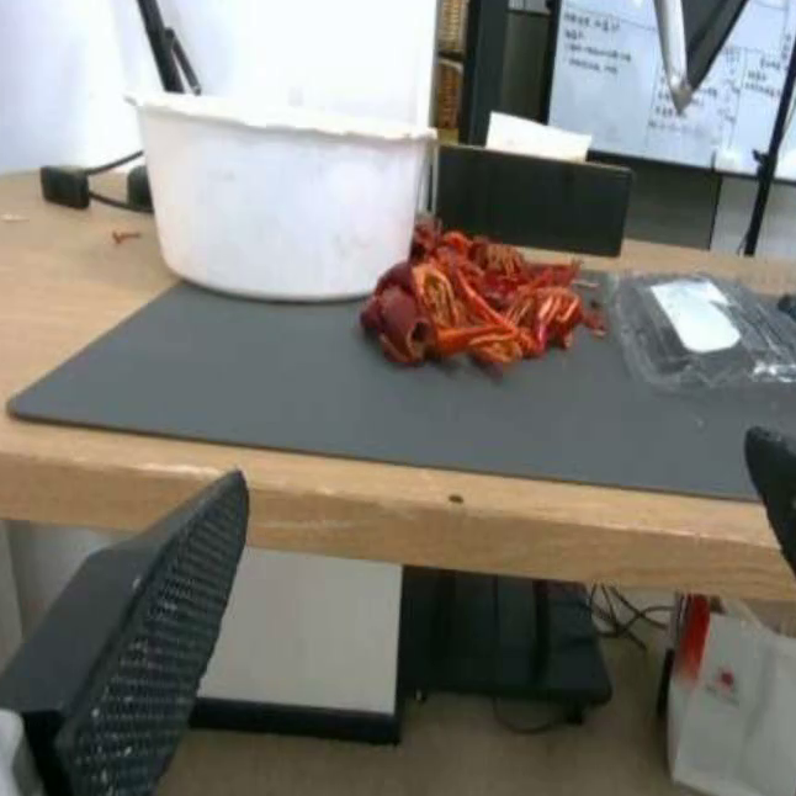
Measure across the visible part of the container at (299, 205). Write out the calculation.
Real size ≈ 18.1 cm
Opposite edges: (152, 185), (413, 222)
Size in pixels = sqrt((413 - 152)^2 + (222 - 185)^2) = 264 px
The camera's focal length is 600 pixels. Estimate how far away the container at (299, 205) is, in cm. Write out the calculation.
Distance from the camera = focal length * real size / size in pixels = 600 * 18.1 / 264 = 41.1 cm
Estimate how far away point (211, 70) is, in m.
0.81
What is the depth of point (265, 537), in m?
0.23
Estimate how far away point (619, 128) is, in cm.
244.8
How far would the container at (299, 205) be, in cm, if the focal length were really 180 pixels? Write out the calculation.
Distance from the camera = focal length * real size / size in pixels = 180 * 18.1 / 264 = 12.3 cm
